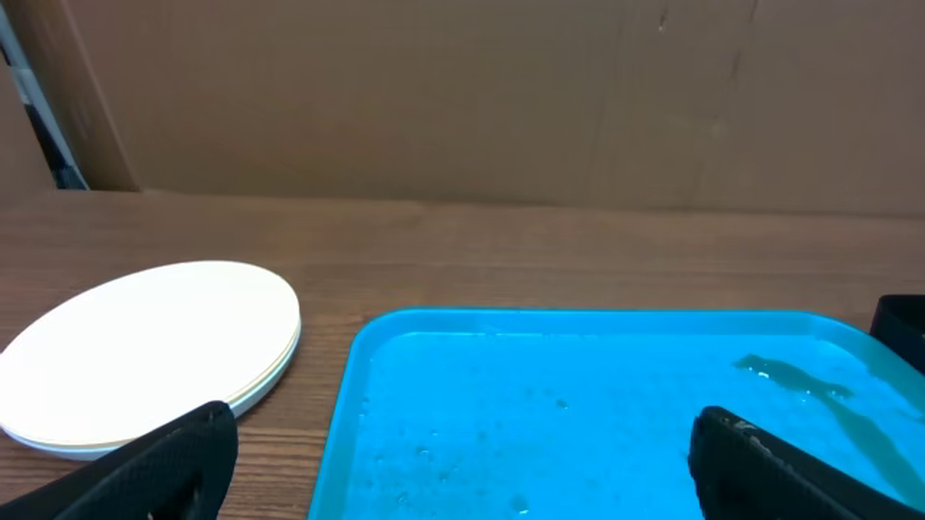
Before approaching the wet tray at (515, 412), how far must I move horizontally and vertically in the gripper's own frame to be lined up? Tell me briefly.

You'd move 3.3 cm to the right and 15.3 cm down.

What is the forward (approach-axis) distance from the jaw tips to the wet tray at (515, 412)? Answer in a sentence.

The forward offset of the wet tray at (515, 412) from the gripper's fingertips along the gripper's pointing direction is 16.3 cm.

